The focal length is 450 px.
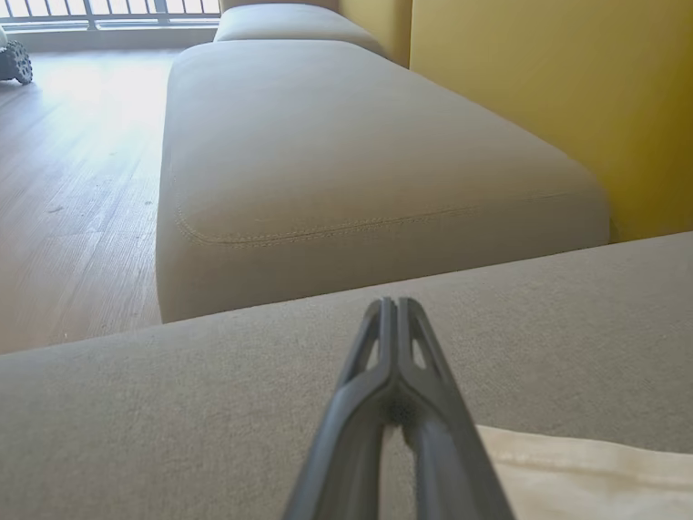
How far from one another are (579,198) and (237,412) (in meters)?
0.526

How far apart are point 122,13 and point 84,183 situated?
2.525 m

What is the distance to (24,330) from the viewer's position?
83.5 cm

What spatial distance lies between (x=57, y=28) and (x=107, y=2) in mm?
367

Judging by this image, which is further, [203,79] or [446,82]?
[446,82]

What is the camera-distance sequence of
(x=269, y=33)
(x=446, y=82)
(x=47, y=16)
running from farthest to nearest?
(x=47, y=16)
(x=269, y=33)
(x=446, y=82)

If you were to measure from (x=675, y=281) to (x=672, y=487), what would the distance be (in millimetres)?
184

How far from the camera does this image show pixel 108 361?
0.262 metres

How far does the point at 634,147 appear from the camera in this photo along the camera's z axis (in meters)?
0.552

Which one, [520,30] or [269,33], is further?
[269,33]

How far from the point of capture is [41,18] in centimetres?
315.5

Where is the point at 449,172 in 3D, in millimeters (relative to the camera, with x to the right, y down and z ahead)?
(122, -103, 520)

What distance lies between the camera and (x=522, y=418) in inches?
7.81

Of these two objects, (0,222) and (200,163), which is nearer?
(200,163)

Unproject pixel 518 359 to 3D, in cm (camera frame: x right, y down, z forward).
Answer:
(9.4, 5.4, 23.3)

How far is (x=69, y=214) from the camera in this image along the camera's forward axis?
119.5 cm

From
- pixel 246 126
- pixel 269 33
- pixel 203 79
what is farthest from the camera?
pixel 269 33

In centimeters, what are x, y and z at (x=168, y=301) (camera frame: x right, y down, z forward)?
(-18.8, 4.5, 49.1)

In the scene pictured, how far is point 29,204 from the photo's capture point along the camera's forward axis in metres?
1.250

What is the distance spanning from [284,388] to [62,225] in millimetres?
1140

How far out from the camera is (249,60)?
3.436ft

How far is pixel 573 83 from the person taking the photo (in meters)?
0.655

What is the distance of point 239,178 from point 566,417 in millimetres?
419
